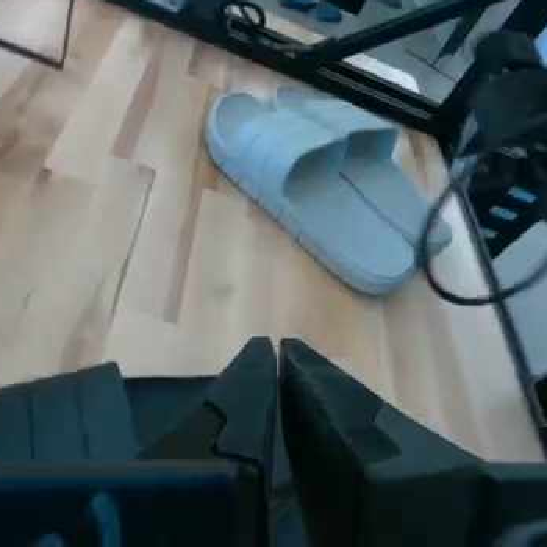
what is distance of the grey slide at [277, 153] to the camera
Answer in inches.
I'd estimate 18.4 in.
